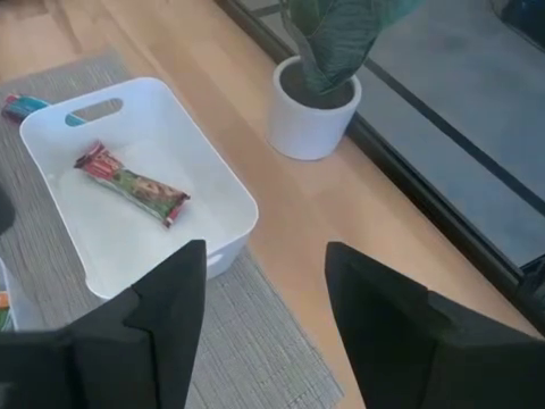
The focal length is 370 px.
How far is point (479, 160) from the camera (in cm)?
159.9
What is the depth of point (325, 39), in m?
0.309
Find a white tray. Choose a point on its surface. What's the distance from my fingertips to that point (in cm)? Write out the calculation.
Where the fingertips would meet: pixel (263, 265), depth ≈ 10.9 cm
White tray: pixel (151, 134), depth ≈ 39.3 cm
Forward = object depth - fingertip depth = 39.3 - 10.9 = 28.4 cm
Right of the fingertips ≈ -9.2 cm
Down from the fingertips ≈ -9.2 cm
Total distance = √(forward² + right² + down²) = √(28.4² + (-9.2)² + (-9.2)²) = 31.2 cm
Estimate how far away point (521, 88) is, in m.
2.028
